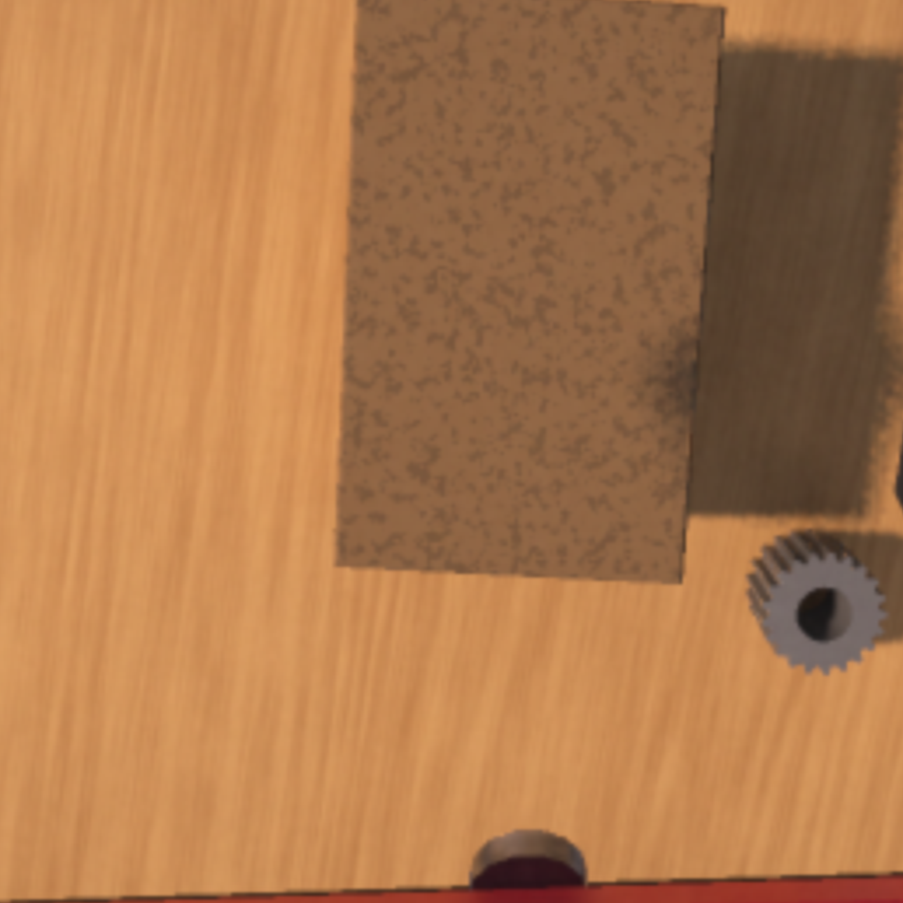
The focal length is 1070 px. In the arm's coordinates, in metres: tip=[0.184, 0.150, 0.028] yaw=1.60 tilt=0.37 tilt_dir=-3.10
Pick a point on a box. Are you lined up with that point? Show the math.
Box: at (523, 281)
Going straight down, the gripper lands at: (451, 352)
Offset right in the image ≈ 0.013 m
Offset up in the image ≈ 0.013 m
Image right, in the arm's axes = (cos(yaw), sin(yaw)) = (cos(1.60), sin(1.60)) = (-0.029, 1.000)
Image up, in the arm's axes = (-sin(yaw), cos(yaw)) = (-1.000, -0.029)
Move = offset right × image right + offset up × image up = 0.013 × (-0.029, 1.000) + 0.013 × (-1.000, -0.029) = (-0.013, 0.013) m
Goal = tip + move = (0.184, 0.150) + (-0.013, 0.013) = (0.171, 0.163) m
Distance to move = √((-0.013)² + 0.013²) = 0.018 m
Lined up (within 0.02 m)? 0.018 < 0.02, so yes
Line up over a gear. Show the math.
Gear: at (831, 617)
Going straight down, the gripper lands at: (451, 352)
Offset right in the image ≈ 0.081 m
Offset up in the image ≈ -0.067 m
Image right, in the arm's axes = (cos(yaw), sin(yaw)) = (cos(1.60), sin(1.60)) = (-0.029, 1.000)
Image up, in the arm's axes = (-sin(yaw), cos(yaw)) = (-1.000, -0.029)
Move = offset right × image right + offset up × image up = 0.081 × (-0.029, 1.000) + (-0.067) × (-1.000, -0.029) = (0.065, 0.083) m
Goal = tip + move = (0.184, 0.150) + (0.065, 0.083) = (0.249, 0.233) m
Distance to move = √(0.065² + 0.083²) = 0.105 m
Lined up already (within 0.02 m)? 0.105 ≥ 0.02, so no
